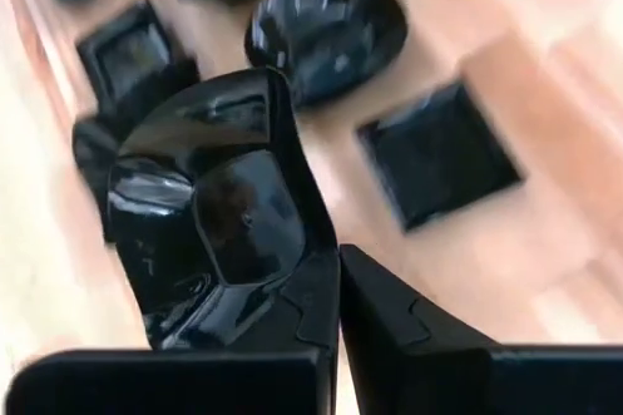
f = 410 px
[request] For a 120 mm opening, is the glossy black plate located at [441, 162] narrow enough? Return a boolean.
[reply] True
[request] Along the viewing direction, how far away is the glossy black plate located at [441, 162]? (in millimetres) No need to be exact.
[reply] 206
